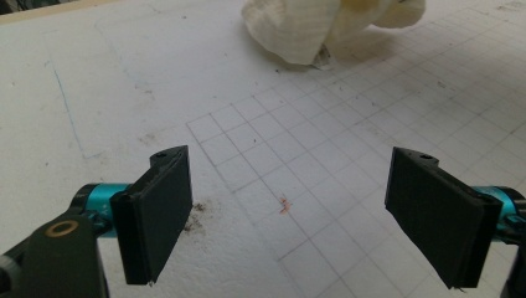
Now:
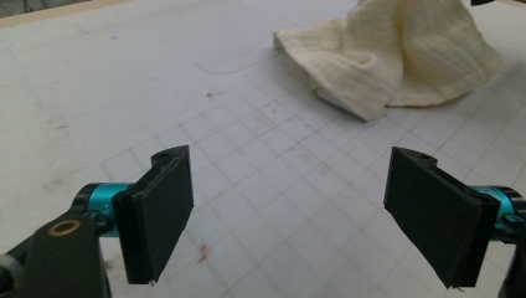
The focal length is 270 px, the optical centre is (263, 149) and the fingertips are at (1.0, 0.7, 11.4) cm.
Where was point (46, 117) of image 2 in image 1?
[134, 83]
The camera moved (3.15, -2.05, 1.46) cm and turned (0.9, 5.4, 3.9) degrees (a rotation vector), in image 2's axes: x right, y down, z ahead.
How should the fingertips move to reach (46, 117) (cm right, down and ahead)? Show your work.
Match in image 1: (134, 83)
Lens distortion: small
Corrected for the turn = (134, 83) rotated by (-0.9, -5.4, -3.9) degrees = (97, 94)
Shift in x = 97 - 46 = 51 px
Pixels from centre = 97 - 263 = -166 px
Depth = (focal length * move right - pixels from centre * move ahead) / shift = (270 * 3.15 - (-166) * 1.46) / 51 = (850.5 - (-242.36)) / 51 = 1092.86 / 51 = 21.4 cm
Right of the camera: about -17.4 cm
Down from the camera: about -2.5 cm
From the fingertips = (right, down, depth) - fingertips = (-17.4, -2.5, 21.4) - (1.0, 0.7, 11.4) = (-18.4, -3.2, 10.0) cm
Would the fingertips close on that exact spot? no
